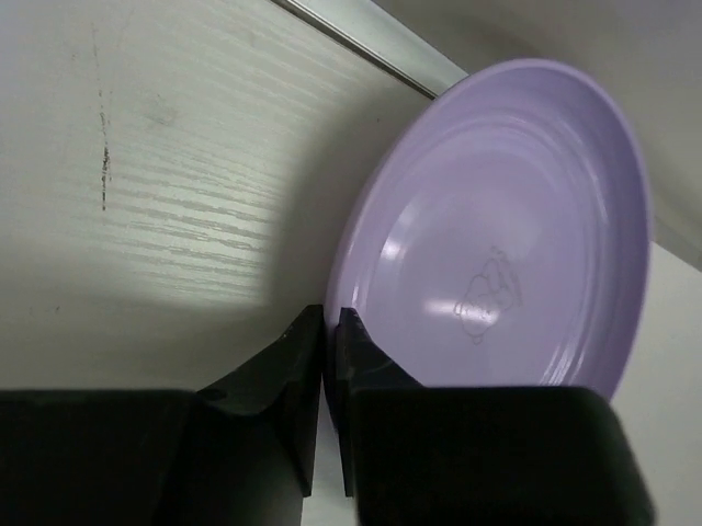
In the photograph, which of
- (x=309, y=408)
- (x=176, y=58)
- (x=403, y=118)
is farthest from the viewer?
(x=403, y=118)

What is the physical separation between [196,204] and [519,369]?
162 mm

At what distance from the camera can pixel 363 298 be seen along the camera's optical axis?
0.149m

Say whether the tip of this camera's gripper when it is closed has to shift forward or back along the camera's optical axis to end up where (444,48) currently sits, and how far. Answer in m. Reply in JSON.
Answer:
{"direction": "forward", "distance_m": 0.025}

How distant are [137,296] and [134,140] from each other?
0.138ft

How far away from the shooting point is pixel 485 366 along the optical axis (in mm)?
190

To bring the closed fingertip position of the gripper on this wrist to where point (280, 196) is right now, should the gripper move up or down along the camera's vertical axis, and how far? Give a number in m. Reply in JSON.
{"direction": "up", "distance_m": 0.040}

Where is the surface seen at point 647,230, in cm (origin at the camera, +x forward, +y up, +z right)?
(21.6, 2.0, 15.0)

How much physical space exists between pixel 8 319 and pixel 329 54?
11.9 centimetres

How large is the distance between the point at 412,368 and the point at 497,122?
0.330ft

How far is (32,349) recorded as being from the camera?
0.345ft

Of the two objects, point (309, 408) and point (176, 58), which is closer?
point (309, 408)

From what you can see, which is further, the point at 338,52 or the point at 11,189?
the point at 338,52

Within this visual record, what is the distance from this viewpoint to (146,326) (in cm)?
12.0

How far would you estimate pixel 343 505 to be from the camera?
16.6 cm

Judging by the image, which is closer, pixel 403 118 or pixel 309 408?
pixel 309 408

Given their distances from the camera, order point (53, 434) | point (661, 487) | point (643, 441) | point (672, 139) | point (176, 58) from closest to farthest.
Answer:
point (53, 434) < point (176, 58) < point (672, 139) < point (643, 441) < point (661, 487)

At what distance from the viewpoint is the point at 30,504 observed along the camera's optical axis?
0.094 feet

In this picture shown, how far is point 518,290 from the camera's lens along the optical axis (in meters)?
0.195

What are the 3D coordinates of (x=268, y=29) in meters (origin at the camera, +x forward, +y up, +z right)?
(0.130, 0.074, -0.026)

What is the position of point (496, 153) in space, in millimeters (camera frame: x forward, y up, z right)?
(170, 46, 57)

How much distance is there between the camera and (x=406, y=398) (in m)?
0.034

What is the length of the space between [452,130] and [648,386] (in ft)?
0.960

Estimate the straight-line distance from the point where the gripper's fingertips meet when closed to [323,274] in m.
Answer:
0.015

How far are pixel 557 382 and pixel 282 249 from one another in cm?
16.4

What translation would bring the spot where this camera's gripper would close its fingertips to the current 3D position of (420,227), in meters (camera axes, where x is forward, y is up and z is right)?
(0.009, 0.032, 0.031)

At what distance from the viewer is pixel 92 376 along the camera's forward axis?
11.3 cm
